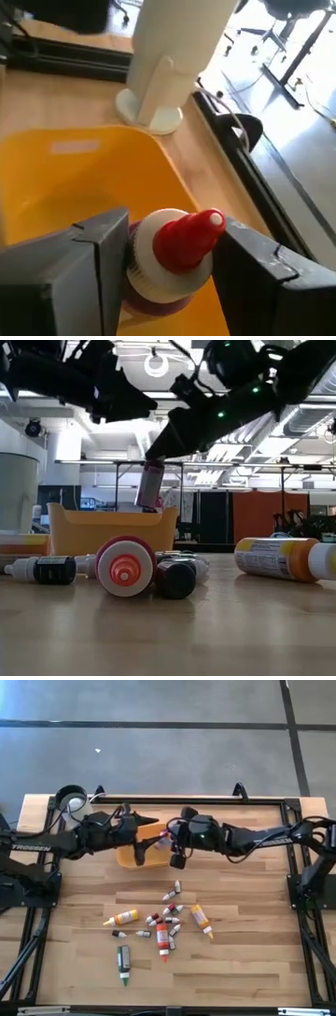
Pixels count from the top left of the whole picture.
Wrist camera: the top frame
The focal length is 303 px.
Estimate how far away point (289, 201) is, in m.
1.782
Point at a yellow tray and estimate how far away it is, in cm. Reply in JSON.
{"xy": [72, 182], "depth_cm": 29.8}
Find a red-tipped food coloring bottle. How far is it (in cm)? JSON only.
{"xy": [175, 252], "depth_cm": 8.2}
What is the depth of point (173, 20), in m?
0.315
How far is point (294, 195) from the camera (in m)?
1.836
